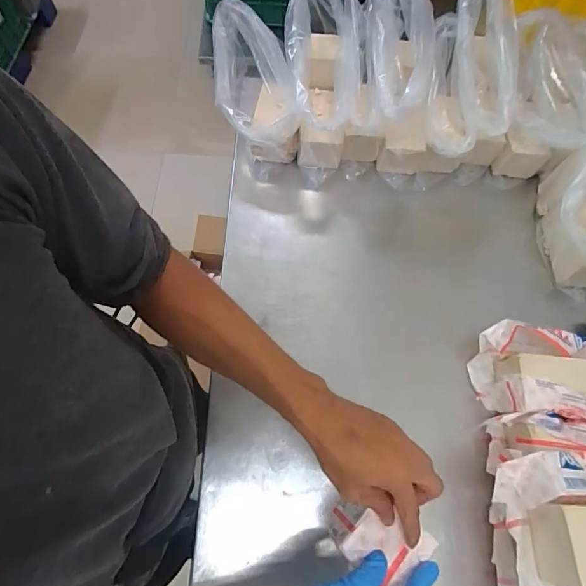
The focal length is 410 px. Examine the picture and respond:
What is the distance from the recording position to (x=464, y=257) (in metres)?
0.69

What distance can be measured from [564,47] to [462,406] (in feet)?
1.97

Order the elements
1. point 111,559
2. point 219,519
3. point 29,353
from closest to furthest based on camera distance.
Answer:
point 29,353
point 111,559
point 219,519

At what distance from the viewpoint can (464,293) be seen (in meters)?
0.67

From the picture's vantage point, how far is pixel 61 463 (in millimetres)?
258

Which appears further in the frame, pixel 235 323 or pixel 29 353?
pixel 235 323

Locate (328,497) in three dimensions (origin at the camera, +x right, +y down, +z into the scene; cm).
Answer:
(4.1, 23.1, 51.5)

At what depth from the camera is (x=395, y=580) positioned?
396mm

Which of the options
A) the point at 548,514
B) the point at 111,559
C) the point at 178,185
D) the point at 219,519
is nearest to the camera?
the point at 111,559

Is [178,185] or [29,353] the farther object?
[178,185]

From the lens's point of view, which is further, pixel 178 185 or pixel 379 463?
pixel 178 185

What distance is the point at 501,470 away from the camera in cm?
46.0

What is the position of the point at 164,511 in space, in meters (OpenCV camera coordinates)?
(-0.132, 0.217, 0.453)

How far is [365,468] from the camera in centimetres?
35.5

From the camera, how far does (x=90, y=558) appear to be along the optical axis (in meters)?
0.32

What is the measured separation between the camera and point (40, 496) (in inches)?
9.84

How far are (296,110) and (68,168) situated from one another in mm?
380

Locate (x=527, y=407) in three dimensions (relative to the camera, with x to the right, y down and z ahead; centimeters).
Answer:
(28.0, 13.1, 51.7)

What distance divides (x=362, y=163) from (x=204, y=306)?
43.8 centimetres

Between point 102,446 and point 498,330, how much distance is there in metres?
0.49

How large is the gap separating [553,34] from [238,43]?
51.7 cm

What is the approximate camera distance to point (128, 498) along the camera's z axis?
1.165 feet

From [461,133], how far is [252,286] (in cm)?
40.9
